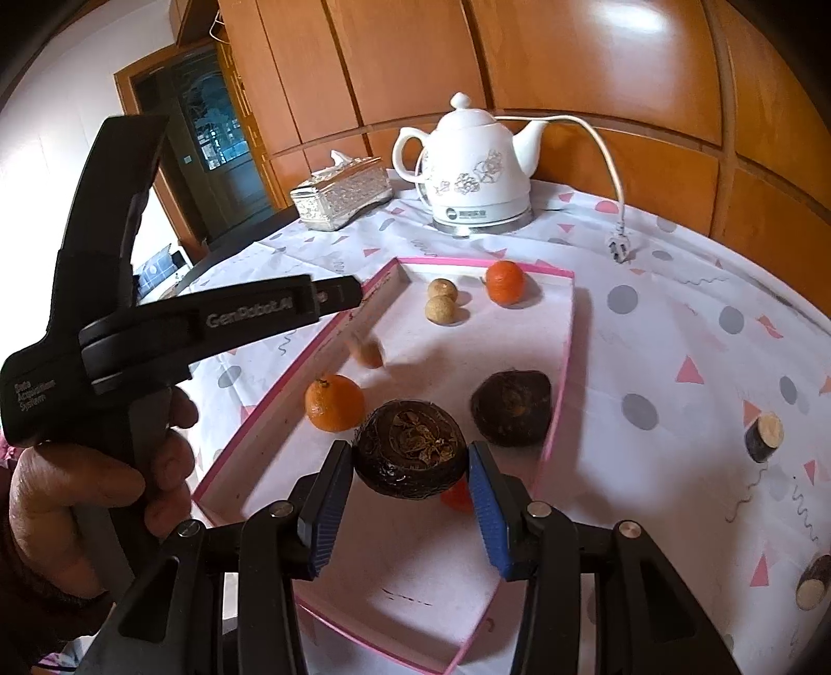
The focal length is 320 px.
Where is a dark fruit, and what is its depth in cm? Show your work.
Location: (411, 449)
Edges: (354, 450), (467, 450)
Apparent size = 467 - 354 = 113 px
True size: about 4.2 cm
Distance from the camera = focal length * true size / apparent size = 320 * 4.2 / 113 = 11.9 cm
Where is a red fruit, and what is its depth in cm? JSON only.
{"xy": [456, 497], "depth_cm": 15.1}
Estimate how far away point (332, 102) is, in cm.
61.9
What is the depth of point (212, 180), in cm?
297.2
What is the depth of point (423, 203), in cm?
51.9
